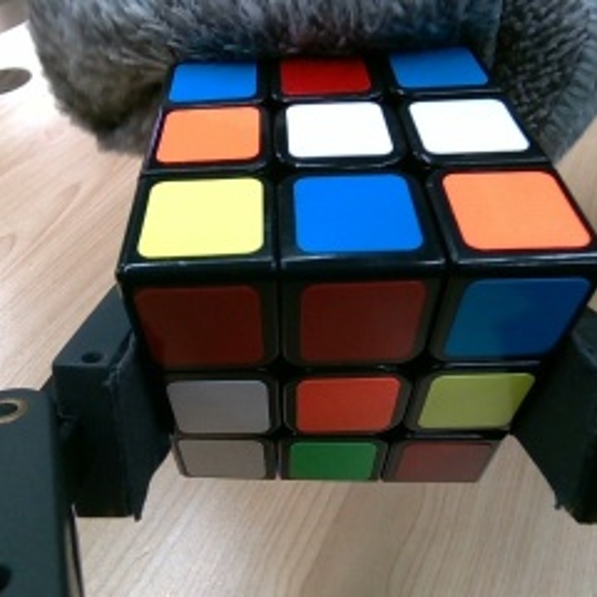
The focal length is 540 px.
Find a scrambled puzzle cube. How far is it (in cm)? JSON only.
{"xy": [359, 267], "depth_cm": 6.7}
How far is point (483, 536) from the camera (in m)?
0.16
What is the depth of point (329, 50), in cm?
9.8
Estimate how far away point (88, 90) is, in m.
0.13
